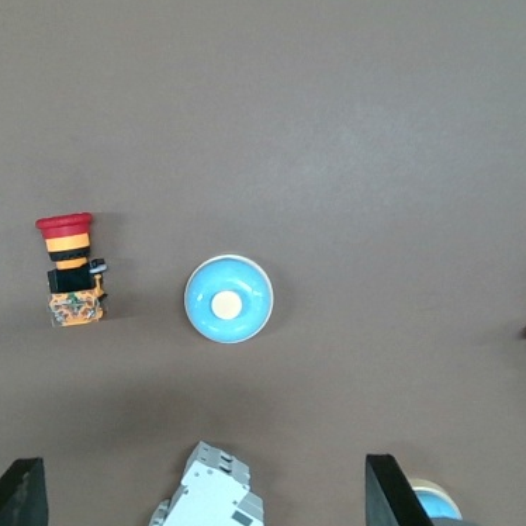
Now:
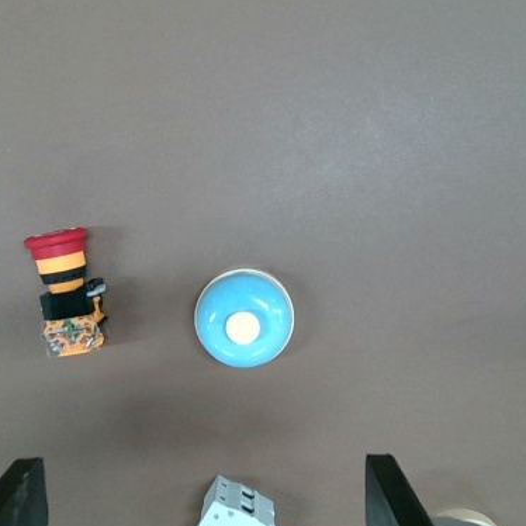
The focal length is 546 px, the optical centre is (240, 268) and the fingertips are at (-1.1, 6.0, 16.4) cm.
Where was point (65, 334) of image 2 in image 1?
[69, 305]
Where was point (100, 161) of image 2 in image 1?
[106, 154]
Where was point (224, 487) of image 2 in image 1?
[205, 451]
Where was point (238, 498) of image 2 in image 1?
[217, 460]
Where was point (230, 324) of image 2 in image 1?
[215, 302]
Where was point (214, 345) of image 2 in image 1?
[201, 321]
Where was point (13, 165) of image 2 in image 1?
[28, 154]
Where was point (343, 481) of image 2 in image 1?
[314, 450]
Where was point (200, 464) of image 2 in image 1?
[184, 430]
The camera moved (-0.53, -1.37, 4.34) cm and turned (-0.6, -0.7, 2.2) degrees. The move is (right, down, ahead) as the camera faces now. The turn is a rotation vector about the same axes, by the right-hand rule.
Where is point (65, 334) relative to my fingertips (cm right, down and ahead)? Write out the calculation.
In image 1: (69, 305)
Lens distortion: small
Corrected for the turn = (69, 305) rotated by (0.6, 0.7, -2.2) degrees = (78, 306)
Shift in y = 306 - 334 = -28 px
Pixels from centre = 306 - 268 = 38 px
Depth = (focal length * move down - pixels from centre * move ahead) / shift = (546 * (-1.37) - 38 * 4.34) / (-28) = (-748.02 - 164.92) / (-28) = -912.94 / (-28) = 32.6 cm
Right of the camera = (x - centre x) * depth / focal length = (65 - 240) * 32.6 / 546 = -10.4 cm
Down from the camera = (y - centre y) * depth / focal length = (334 - 268) * 32.6 / 546 = 3.9 cm
Offset = (right, down, depth) - fingertips = (-10.4, 3.9, 32.6) - (-1.1, 6.0, 16.4) = (-9.3, -2.1, 16.2) cm
Between the fingers? no
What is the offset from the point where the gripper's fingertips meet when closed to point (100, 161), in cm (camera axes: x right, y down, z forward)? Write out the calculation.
In image 1: (106, 154)
Lens distortion: small
Corrected for the turn = (106, 154) rotated by (0.6, 0.7, -2.2) degrees = (108, 153)
Shift in x = 108 - 100 = 8 px, too small to triangulate
Depth ≈ 35.2 cm
Right of the camera = (x - centre x) * depth / focal length = (100 - 240) * 35.2 / 546 = -9.0 cm
Down from the camera = (y - centre y) * depth / focal length = (161 - 268) * 35.2 / 546 = -6.9 cm
Offset = (right, down, depth) - fingertips = (-9.0, -6.9, 35.2) - (-1.1, 6.0, 16.4) = (-7.9, -12.9, 18.8) cm
Between the fingers? no
